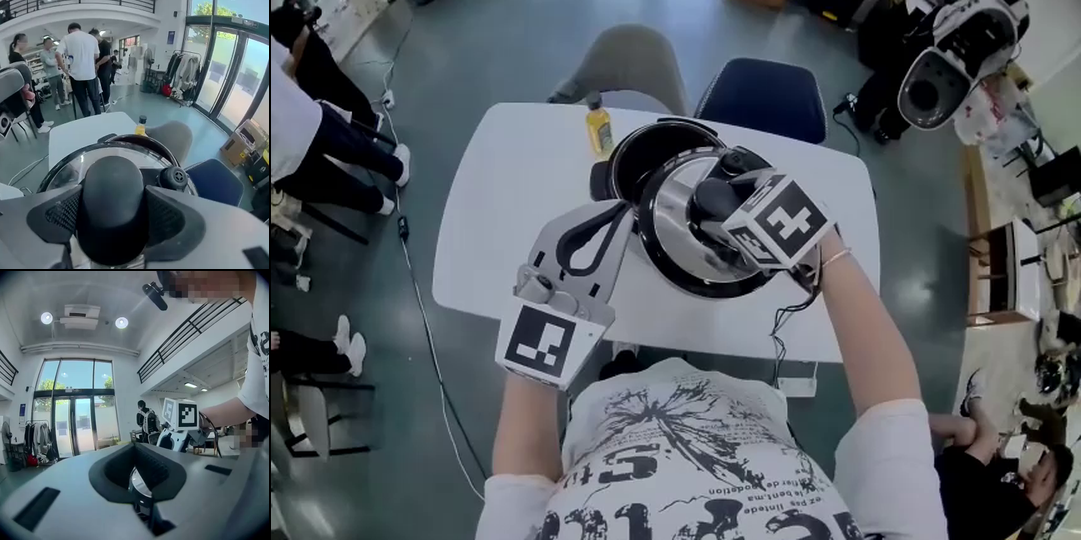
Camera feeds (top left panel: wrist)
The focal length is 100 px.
Operator: How much depth separates the point at (200, 97) from the point at (147, 74)? I need it in m. Answer in JSON.
Robot: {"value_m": 1.12}
Operator: What's the z-distance of the point at (206, 157) from the camera? I need it in m. Answer in JSON.
Robot: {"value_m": 2.00}
Operator: depth from camera for the point at (30, 156)
I need it in m. Answer in JSON.
Robot: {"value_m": 1.21}
Operator: Can you tell if the point at (160, 117) is more than 7.1 m away from the camera? Answer in JSON.
Robot: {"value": false}
